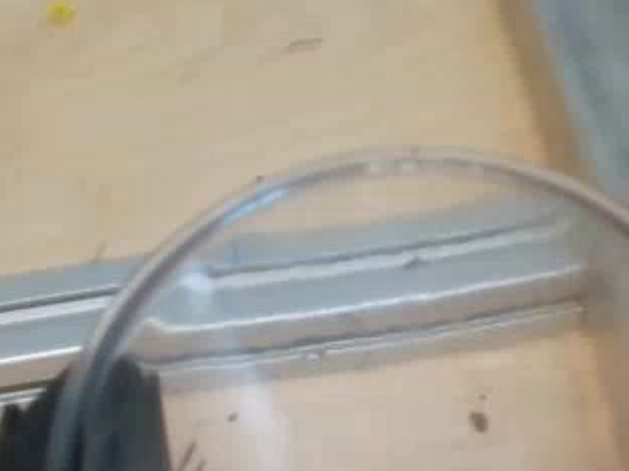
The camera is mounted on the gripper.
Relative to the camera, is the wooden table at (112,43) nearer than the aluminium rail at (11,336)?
no

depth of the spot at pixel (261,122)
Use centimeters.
about 42.8 centimeters

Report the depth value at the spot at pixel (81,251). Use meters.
about 0.398 meters

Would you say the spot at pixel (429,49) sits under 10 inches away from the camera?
no

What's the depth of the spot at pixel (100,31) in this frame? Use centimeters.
about 47.1 centimeters

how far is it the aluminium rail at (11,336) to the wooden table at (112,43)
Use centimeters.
about 15.5 centimeters

